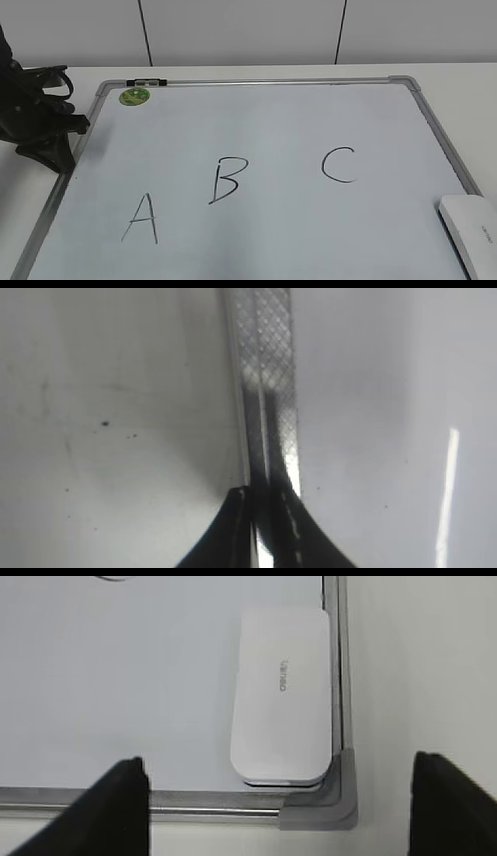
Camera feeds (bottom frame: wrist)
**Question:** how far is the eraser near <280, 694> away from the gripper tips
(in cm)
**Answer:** 26.0 cm

